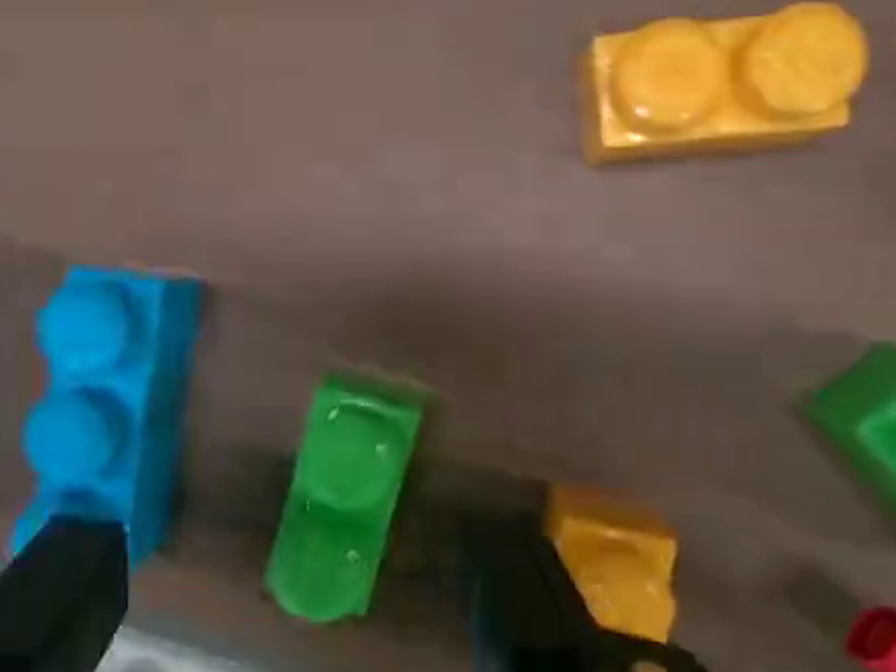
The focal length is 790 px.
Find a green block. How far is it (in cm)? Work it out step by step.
Location: (342, 500)
Edges: (289, 485), (394, 514)
Apparent span = sqrt((394 - 289)^2 + (514 - 485)^2) = 109 px
Real span ≈ 3.0 cm
Distance = focal length * real span / apparent span = 790 * 3.0 / 109 = 21.7 cm
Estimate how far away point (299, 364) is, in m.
0.265
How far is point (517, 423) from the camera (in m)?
0.255
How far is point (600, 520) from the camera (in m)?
0.221
